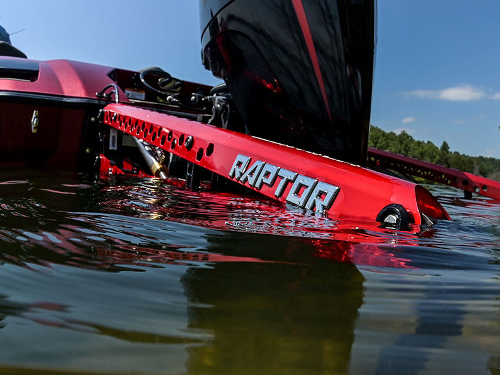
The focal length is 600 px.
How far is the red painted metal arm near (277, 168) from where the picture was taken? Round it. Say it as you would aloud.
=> one hundred seventy-two centimetres
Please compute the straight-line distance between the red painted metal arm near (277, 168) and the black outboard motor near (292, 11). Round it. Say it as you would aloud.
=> fifty-one centimetres
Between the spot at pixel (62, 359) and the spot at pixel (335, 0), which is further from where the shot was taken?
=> the spot at pixel (335, 0)
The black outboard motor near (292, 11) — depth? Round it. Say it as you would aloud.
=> one hundred eighty-four centimetres
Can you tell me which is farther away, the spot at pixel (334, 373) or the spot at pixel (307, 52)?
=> the spot at pixel (307, 52)
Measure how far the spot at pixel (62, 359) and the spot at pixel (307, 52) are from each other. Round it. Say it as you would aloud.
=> one hundred twenty-four centimetres
